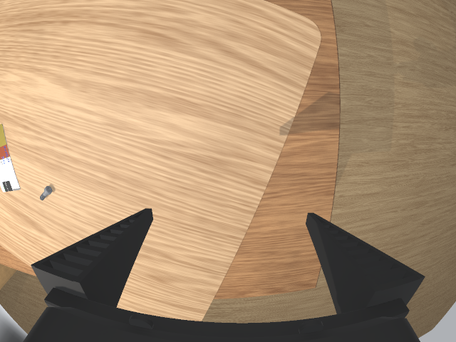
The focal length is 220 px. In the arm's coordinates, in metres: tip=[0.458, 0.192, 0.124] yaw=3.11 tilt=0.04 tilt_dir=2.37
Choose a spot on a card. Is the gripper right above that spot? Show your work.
Card: pixel (2, 159)
Spot straight below the gripper: (228, 159)
Gap right in the picture ≈ -0.284 m
Gap up in the picture ≈ 0.002 m
Picture right, in the arm's axes = (cos(yaw), sin(yaw)) = (cos(3.11), sin(3.11)) = (-1.000, 0.032)
Picture up, in the arm's axes = (-sin(yaw), cos(yaw)) = (-0.032, -1.000)
Move = gap right * picture right + gap up * picture up = -0.284 * (-1.000, 0.032) + 0.002 * (-0.032, -1.000) = (0.284, -0.011) m
Target = tip + move = (0.458, 0.192) + (0.284, -0.011) = (0.742, 0.181) m
Distance to move = sqrt(0.284^2 + (-0.011)^2) = 0.284 m
Lined up (within 0.02 m)? 0.284 >= 0.02, so no
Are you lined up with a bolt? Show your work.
Bolt: pixel (47, 191)
Spot straight below the gripper: (228, 159)
Gap right in the picture ≈ -0.191 m
Gap up in the picture ≈ -0.033 m
Picture right, in the arm's axes = (cos(yaw), sin(yaw)) = (cos(3.11), sin(3.11)) = (-1.000, 0.032)
Picture up, in the arm's axes = (-sin(yaw), cos(yaw)) = (-0.032, -1.000)
Move = gap right * picture right + gap up * picture up = -0.191 * (-1.000, 0.032) + (-0.033) * (-0.032, -1.000) = (0.192, 0.027) m
Target = tip + move = (0.458, 0.192) + (0.192, 0.027) = (0.650, 0.219) m
Distance to move = sqrt(0.192^2 + 0.027^2) = 0.194 m
Lined up (within 0.02 m)? 0.194 >= 0.02, so no
